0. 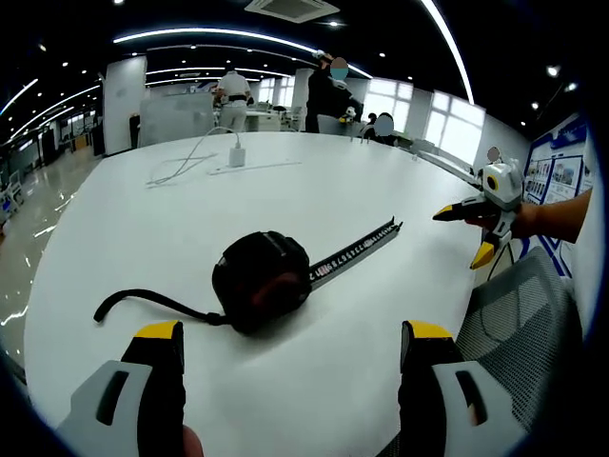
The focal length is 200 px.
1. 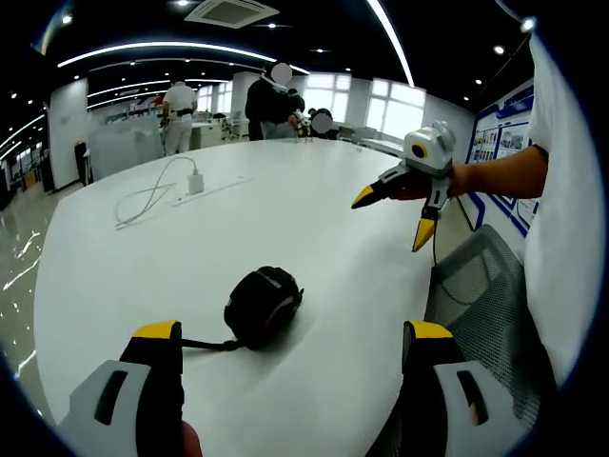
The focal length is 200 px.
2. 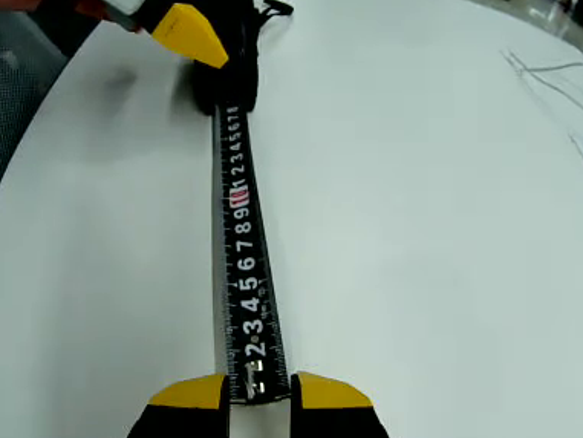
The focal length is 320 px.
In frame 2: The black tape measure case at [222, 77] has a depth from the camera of 202 mm.
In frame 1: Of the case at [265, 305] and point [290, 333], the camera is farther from point [290, 333].
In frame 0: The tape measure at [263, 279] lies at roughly 138 mm from the camera.
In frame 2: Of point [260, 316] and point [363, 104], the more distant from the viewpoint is point [363, 104].
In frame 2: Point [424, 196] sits 197 mm from the camera.
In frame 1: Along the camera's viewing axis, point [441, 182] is 246 mm out.
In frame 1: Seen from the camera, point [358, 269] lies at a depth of 343 mm.
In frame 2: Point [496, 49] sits 349 mm from the camera.
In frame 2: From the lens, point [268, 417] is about 126 mm away.
